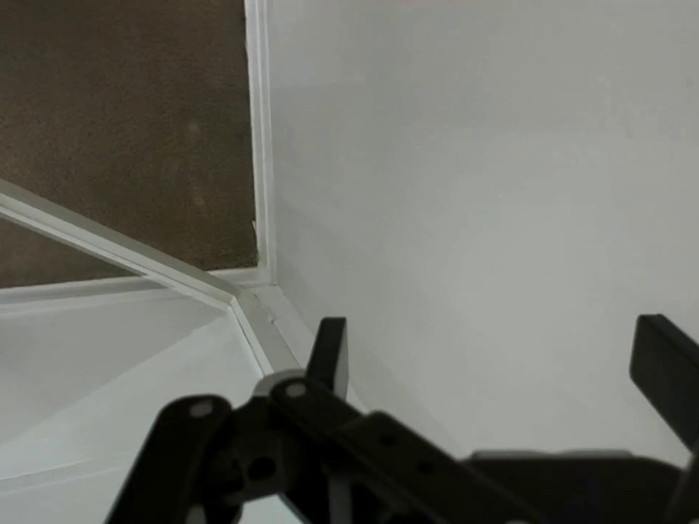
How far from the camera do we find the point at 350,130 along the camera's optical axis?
23.99 inches

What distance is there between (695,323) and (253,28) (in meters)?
0.922

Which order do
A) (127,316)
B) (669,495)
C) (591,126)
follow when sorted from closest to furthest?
(669,495) → (591,126) → (127,316)

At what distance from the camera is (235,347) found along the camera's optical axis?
88.3 cm

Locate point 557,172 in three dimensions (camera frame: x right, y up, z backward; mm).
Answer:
(120, 51, -299)

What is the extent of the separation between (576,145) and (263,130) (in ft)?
2.543

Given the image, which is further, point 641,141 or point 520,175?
point 520,175

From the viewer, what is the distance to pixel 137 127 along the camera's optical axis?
97.4 cm

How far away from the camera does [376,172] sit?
0.549 meters

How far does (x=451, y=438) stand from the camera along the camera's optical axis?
1.486 ft

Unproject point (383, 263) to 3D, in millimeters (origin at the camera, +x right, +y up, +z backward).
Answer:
(36, -2, -555)

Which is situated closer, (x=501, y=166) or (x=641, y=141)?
(x=641, y=141)

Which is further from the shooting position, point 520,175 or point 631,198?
point 520,175

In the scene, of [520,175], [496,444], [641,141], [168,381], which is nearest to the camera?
[641,141]

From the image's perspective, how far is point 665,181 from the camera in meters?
0.233

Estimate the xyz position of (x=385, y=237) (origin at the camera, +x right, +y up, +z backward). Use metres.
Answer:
(0.037, 0.025, -0.543)

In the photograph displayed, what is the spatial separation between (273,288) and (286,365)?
31.6 cm

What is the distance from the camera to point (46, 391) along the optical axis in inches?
31.60

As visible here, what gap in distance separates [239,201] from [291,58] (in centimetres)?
34.5

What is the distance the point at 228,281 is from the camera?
105.8cm

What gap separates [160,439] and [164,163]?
3.200 feet

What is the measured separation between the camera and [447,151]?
413 mm

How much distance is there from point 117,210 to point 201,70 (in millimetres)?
294
